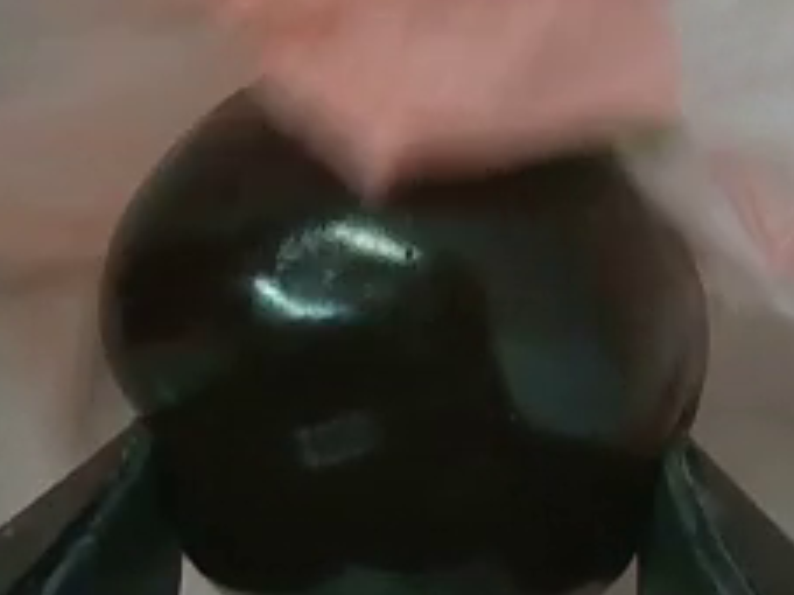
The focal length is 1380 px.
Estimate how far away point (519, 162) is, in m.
0.131
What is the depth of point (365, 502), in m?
0.128
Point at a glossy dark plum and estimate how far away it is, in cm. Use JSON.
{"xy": [410, 400], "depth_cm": 12.5}
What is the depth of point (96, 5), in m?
0.242
